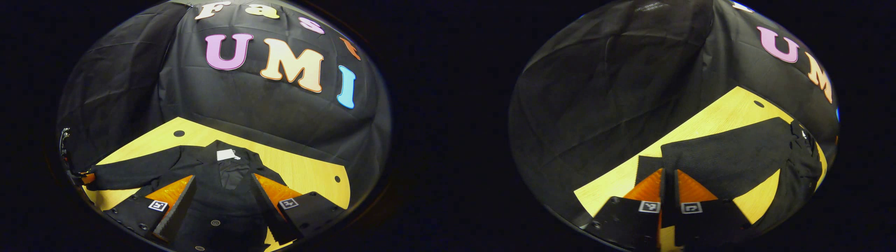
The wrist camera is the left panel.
How much distance separates the camera from the yellow tabletop @ [301, 167]? Roughly is fine. Answer: 38 cm
how far between the spot at [233, 153] and the buttons @ [215, 222]
Roughly is fine. Answer: 28 cm
which of the buttons @ [215, 222] and the garment @ [217, 195] does the camera see from farther away Answer: the garment
I'd like to know the distance between the garment @ [217, 195] and the yellow tabletop @ [301, 167]. Roughly is fine. Answer: 36 cm
The spot at [195, 141] and the spot at [212, 77]: distance? Roughly is fine. Answer: 47 cm
How much distance separates the camera from the spot at [304, 189]? Roughly is fine. Answer: 29 cm
